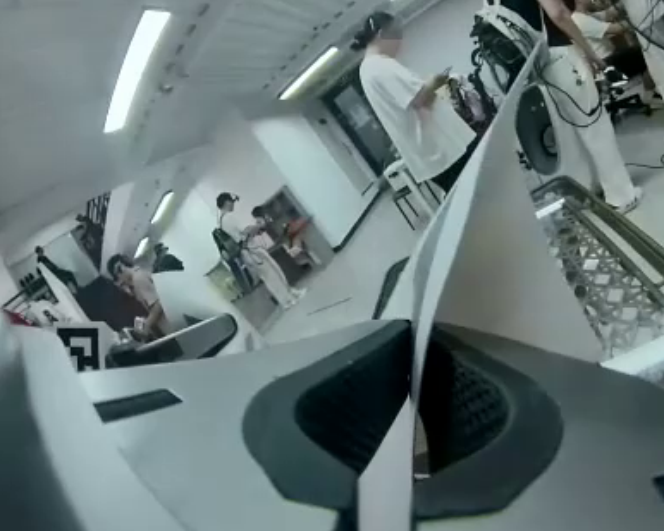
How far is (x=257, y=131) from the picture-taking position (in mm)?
3620

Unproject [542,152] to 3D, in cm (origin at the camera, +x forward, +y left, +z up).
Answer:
(93.1, -104.1, 53.0)

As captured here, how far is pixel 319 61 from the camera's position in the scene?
294.3 centimetres

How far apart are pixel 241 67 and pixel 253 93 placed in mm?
894

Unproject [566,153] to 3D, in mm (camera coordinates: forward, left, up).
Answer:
(837, -1116, 491)

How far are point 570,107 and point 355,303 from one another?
2233mm

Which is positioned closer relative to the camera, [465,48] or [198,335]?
[198,335]

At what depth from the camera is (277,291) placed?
142.95 inches

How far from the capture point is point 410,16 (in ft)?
9.632

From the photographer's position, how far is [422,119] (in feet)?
3.301

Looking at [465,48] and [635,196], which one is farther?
[465,48]

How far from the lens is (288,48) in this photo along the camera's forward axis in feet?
9.839

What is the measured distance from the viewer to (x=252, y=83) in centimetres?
343.5

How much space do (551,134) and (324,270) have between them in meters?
3.353

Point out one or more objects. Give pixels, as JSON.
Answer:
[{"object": "mesh table", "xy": [616, 277]}]

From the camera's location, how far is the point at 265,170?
3.855 meters

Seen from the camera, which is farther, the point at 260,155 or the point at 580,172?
the point at 260,155

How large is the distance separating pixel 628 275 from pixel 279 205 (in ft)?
13.592
